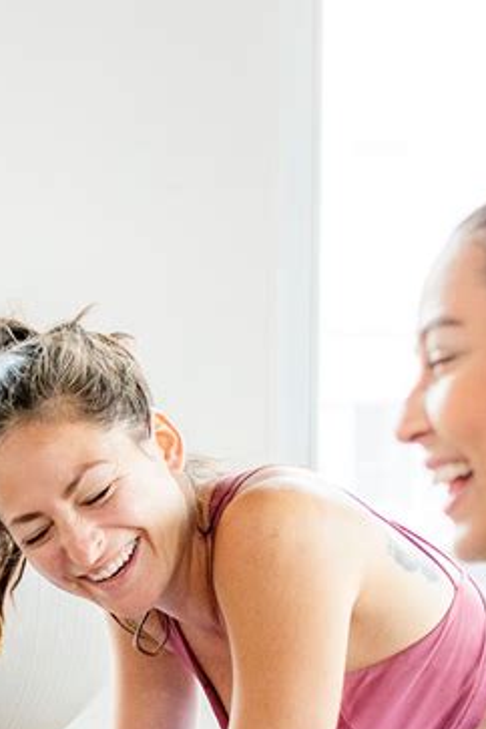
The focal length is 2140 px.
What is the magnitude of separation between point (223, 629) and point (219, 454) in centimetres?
170

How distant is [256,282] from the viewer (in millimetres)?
4133

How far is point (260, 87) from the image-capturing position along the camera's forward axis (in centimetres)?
414

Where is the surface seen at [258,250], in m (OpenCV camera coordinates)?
(0.03, -0.22, 4.14)

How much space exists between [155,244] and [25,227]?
252 mm

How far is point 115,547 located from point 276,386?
1.88 meters

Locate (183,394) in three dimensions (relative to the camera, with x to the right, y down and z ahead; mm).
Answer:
(-114, 58, 4108)

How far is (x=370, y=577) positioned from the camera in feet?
7.77

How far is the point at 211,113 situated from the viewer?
4.14 meters

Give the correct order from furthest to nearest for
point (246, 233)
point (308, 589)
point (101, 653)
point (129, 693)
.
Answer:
point (246, 233) → point (101, 653) → point (129, 693) → point (308, 589)

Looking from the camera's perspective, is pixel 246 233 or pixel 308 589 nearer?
pixel 308 589

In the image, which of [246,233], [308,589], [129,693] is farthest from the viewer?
[246,233]

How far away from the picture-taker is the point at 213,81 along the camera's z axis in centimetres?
414

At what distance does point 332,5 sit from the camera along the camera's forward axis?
4.43 meters

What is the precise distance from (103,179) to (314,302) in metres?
0.51

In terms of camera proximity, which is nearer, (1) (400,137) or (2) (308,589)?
(2) (308,589)

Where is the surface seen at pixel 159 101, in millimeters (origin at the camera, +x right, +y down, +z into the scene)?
(-161, -507, 4129)

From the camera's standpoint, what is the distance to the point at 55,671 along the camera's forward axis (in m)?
3.43

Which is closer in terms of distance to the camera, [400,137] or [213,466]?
[213,466]

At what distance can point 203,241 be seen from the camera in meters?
4.12

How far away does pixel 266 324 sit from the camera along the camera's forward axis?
4.14 meters

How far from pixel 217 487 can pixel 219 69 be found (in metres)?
1.86

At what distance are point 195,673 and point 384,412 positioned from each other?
6.48 ft
